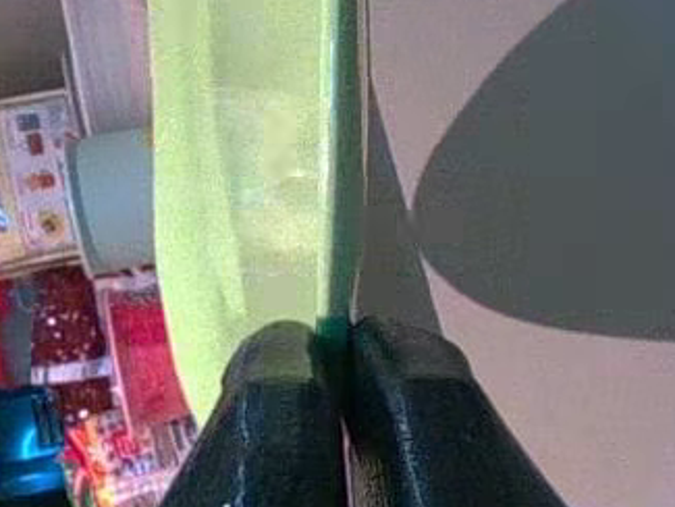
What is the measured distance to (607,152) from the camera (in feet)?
1.434

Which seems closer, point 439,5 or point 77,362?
point 439,5

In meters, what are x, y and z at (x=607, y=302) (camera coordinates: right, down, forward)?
(0.129, 0.024, 0.416)

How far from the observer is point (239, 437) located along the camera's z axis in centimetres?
7.2

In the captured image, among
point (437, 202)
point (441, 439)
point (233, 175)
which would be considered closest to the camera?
point (441, 439)

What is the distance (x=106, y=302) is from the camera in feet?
2.309

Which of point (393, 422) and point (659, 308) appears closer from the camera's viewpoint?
point (393, 422)

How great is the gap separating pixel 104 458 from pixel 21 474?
0.179m

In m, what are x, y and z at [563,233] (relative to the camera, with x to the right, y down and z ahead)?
(0.109, -0.009, 0.420)

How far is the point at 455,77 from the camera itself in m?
0.431

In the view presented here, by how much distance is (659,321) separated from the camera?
0.419 metres

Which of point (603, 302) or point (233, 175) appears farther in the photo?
point (603, 302)

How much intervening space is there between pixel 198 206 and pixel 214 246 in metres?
0.020

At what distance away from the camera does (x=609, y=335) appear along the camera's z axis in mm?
412

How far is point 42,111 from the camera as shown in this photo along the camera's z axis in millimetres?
743

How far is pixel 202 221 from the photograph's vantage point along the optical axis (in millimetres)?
229

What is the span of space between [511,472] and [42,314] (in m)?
0.792

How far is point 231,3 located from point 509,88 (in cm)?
26.7

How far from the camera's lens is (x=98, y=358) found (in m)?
0.786

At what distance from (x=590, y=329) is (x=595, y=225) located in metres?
0.052

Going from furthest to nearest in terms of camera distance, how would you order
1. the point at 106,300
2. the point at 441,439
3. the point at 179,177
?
the point at 106,300 → the point at 179,177 → the point at 441,439

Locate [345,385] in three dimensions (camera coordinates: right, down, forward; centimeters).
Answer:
(0.1, 1.4, 9.2)

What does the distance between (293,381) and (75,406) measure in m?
0.772
